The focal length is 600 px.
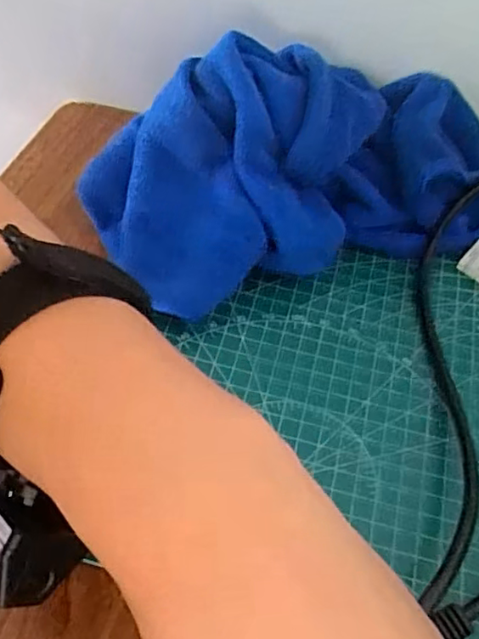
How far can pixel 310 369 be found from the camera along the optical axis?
309mm

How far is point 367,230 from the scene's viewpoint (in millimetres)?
348

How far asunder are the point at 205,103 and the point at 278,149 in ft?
0.14

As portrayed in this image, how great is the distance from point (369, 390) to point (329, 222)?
0.10 metres

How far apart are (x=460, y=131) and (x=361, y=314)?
4.86 inches

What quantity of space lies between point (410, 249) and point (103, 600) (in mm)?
252

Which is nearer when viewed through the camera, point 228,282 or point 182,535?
point 182,535

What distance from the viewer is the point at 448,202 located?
1.173 ft

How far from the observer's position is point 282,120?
1.031 feet

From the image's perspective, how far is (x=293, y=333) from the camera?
322 mm

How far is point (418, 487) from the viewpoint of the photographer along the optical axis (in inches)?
10.77

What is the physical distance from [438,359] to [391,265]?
0.216 ft

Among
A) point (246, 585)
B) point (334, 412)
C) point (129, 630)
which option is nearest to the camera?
point (246, 585)

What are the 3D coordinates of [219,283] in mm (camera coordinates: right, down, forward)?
(-11, -20, 327)

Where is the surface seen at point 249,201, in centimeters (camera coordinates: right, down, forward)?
(0.5, -6.1, 31.2)

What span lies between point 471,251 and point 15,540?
28.7cm

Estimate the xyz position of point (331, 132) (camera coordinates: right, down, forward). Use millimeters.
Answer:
(50, -101, 327)

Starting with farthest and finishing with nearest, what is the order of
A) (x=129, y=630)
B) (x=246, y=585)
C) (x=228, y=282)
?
(x=228, y=282), (x=129, y=630), (x=246, y=585)

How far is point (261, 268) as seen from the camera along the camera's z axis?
325mm

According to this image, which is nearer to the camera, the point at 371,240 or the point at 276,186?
the point at 276,186

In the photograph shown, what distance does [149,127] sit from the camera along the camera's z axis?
32.3 cm

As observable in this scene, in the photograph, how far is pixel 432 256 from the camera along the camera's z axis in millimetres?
358

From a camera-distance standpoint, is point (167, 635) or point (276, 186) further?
point (276, 186)
